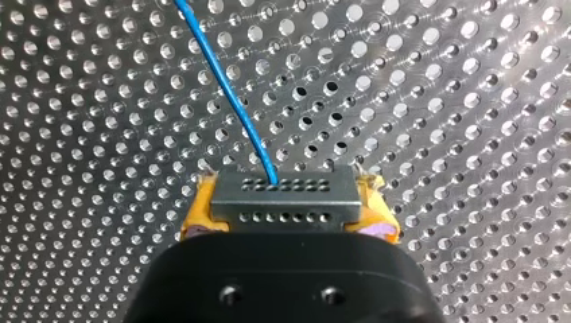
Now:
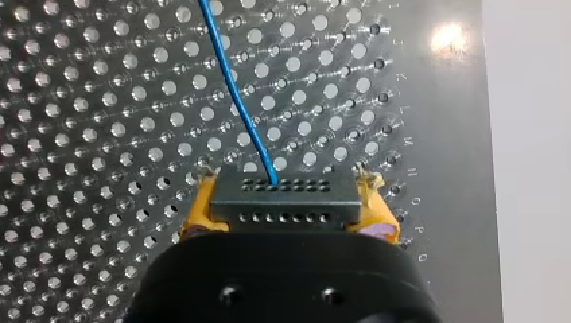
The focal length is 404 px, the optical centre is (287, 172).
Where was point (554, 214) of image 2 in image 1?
out of view
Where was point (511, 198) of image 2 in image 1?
out of view
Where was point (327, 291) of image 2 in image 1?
on the gripper
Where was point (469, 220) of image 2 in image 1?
out of view
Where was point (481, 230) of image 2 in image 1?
out of view
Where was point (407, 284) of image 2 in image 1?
on the gripper
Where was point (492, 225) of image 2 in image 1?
out of view
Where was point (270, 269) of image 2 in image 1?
on the gripper
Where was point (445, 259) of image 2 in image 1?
out of view
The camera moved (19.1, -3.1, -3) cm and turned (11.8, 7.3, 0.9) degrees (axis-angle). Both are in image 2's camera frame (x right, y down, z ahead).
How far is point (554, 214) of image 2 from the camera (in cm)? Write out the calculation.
Match in image 1: out of view, so can't triangulate
Depth by eye ~ 30.7 cm
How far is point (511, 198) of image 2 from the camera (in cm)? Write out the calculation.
Match in image 1: out of view, so can't triangulate
Depth by eye ~ 30.4 cm
